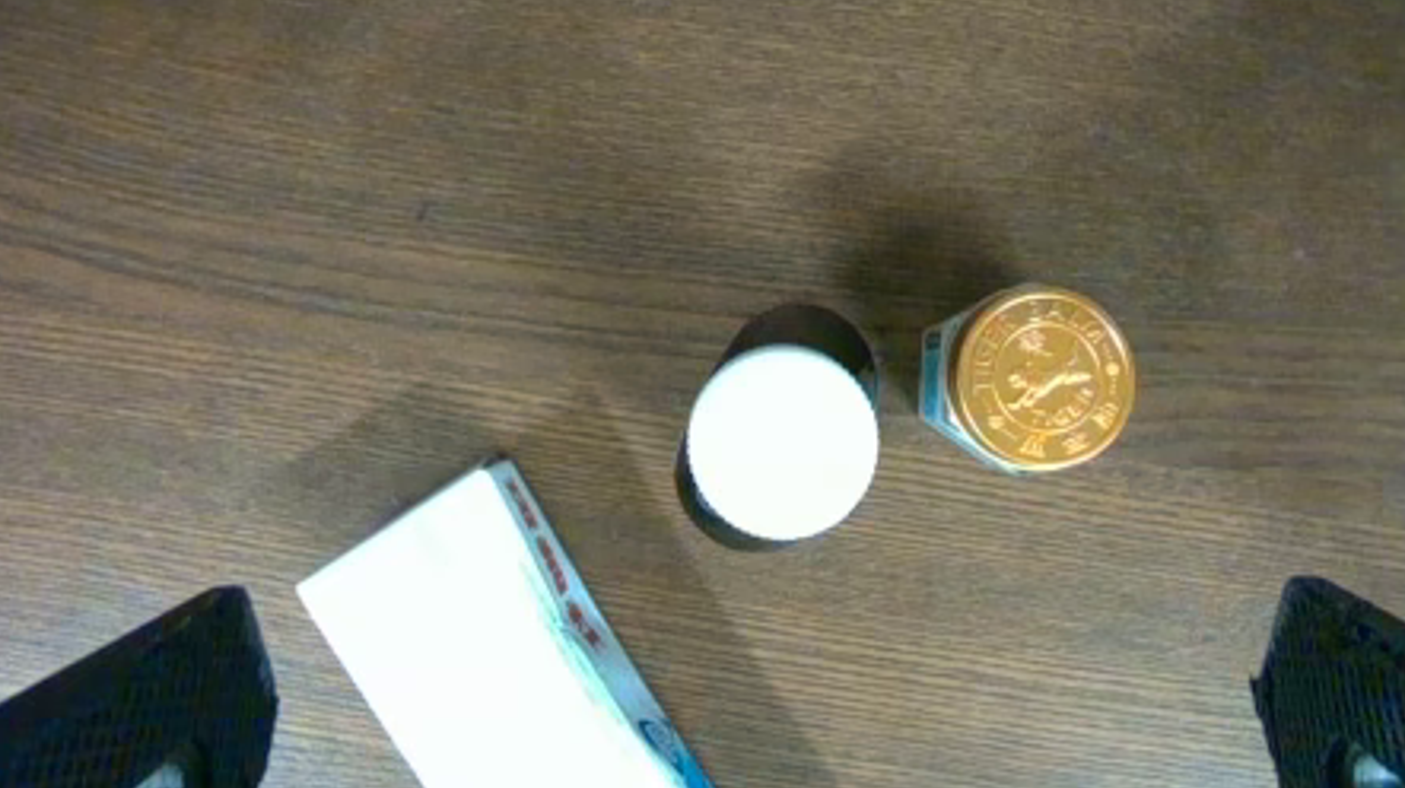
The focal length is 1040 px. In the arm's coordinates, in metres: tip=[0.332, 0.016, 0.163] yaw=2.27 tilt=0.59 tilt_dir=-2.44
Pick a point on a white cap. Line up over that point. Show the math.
White cap: pixel (783, 421)
Where the gripper would land: (769, 546)
Gap right in the image ≈ 0.001 m
Gap up in the image ≈ 0.020 m
Image right, in the arm's axes = (cos(yaw), sin(yaw)) = (cos(2.27), sin(2.27)) = (-0.644, 0.765)
Image up, in the arm's axes = (-sin(yaw), cos(yaw)) = (-0.765, -0.644)
Move = gap right * image right + gap up * image up = 0.001 * (-0.644, 0.765) + 0.020 * (-0.765, -0.644) = (-0.016, -0.012) m
New position = tip + move = (0.332, 0.016) + (-0.016, -0.012) = (0.316, 0.004) m
Distance to move = sqrt((-0.016)^2 + (-0.012)^2) = 0.02000 m
Lined up before the move (within 0.02 m)? 0.02000 >= 0.02, so no
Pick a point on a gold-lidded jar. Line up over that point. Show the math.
Gold-lidded jar: pixel (1031, 382)
Where the gripper would land: (769, 546)
Gap right in the image ≈ 0.055 m
Gap up in the image ≈ 0.028 m
Image right, in the arm's axes = (cos(yaw), sin(yaw)) = (cos(2.27), sin(2.27)) = (-0.644, 0.765)
Image up, in the arm's axes = (-sin(yaw), cos(yaw)) = (-0.765, -0.644)
Move = gap right * image right + gap up * image up = 0.055 * (-0.644, 0.765) + 0.028 * (-0.765, -0.644) = (-0.057, 0.024) m
New position = tip + move = (0.332, 0.016) + (-0.057, 0.024) = (0.275, 0.040) m
Distance to move = sqrt((-0.057)^2 + 0.024^2) = 0.062 m
Lined up before the move (within 0.02 m)? 0.062 >= 0.02, so no
